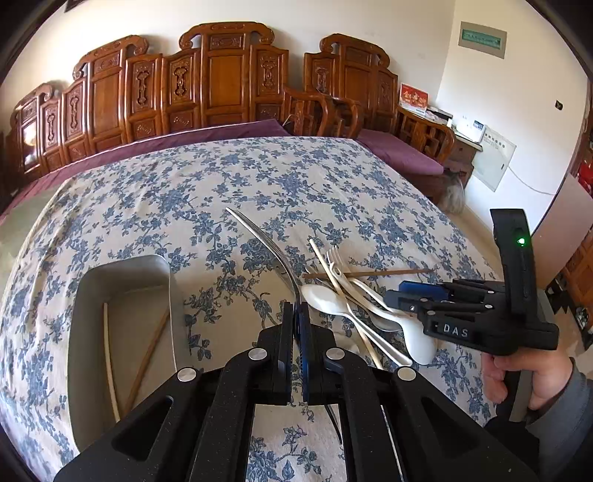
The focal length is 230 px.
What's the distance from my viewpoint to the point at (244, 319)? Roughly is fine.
0.23 metres.
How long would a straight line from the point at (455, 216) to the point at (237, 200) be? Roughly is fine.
1.75 metres.
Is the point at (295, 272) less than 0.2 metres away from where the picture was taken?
No.
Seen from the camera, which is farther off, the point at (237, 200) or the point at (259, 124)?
The point at (259, 124).
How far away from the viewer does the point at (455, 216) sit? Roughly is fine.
1.46 metres.
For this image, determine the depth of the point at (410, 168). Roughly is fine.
0.92 metres.
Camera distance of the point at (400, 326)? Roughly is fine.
0.22 metres.
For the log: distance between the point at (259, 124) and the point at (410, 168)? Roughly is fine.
0.79 metres.
